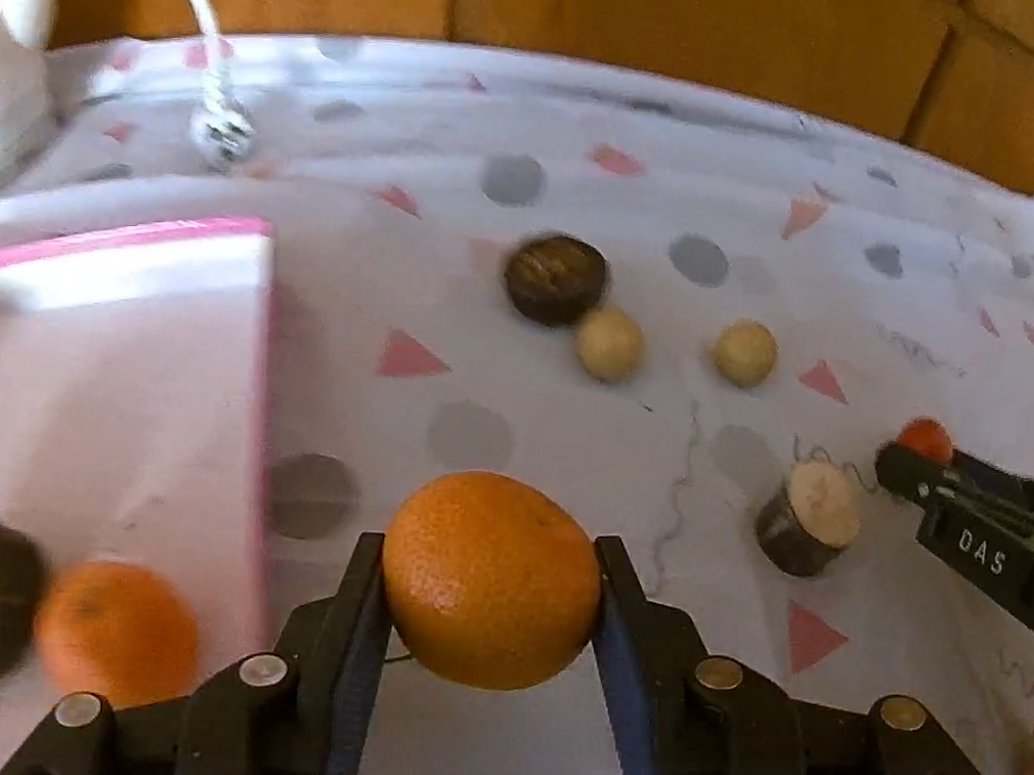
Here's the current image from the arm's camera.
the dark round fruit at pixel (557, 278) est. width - 4 cm
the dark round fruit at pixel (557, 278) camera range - 24 cm
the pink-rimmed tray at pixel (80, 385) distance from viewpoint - 19 cm
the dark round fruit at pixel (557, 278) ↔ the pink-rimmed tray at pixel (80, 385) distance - 18 cm
